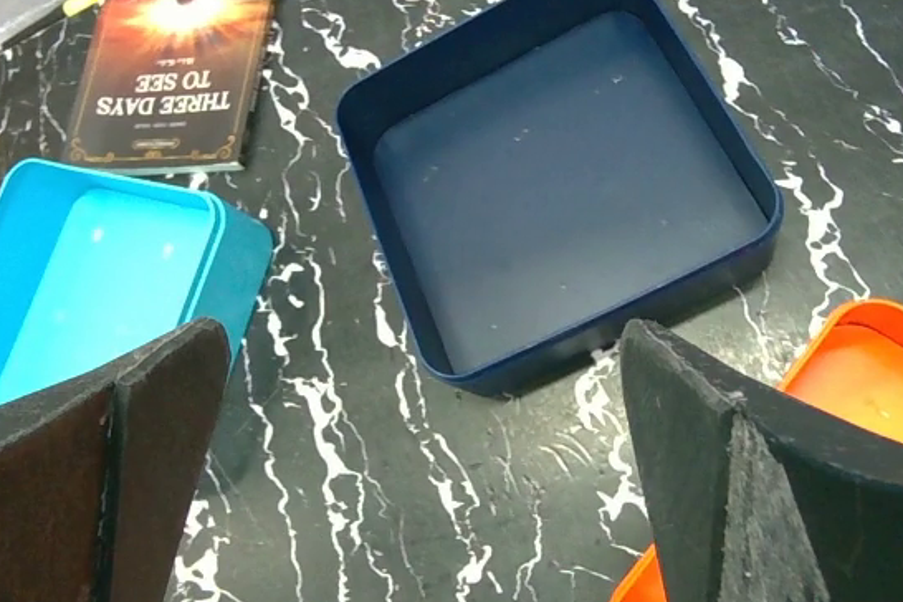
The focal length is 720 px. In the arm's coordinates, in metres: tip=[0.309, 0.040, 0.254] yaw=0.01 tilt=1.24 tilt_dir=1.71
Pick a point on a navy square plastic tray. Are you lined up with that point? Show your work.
Navy square plastic tray: at (563, 179)
Going straight down, the gripper lands at: (601, 435)
Offset right in the image ≈ -0.010 m
Offset up in the image ≈ 0.141 m
Image right, in the arm's axes = (cos(yaw), sin(yaw)) = (cos(0.01), sin(0.01)) = (1.000, 0.010)
Image up, in the arm's axes = (-sin(yaw), cos(yaw)) = (-0.010, 1.000)
Move = offset right × image right + offset up × image up = -0.010 × (1.000, 0.010) + 0.141 × (-0.010, 1.000) = (-0.011, 0.141) m
Goal = tip + move = (0.309, 0.040) + (-0.011, 0.141) = (0.298, 0.181) m
Distance to move = √((-0.011)² + 0.141²) = 0.141 m
Lined up (within 0.02 m)? 0.141 ≥ 0.02, so no
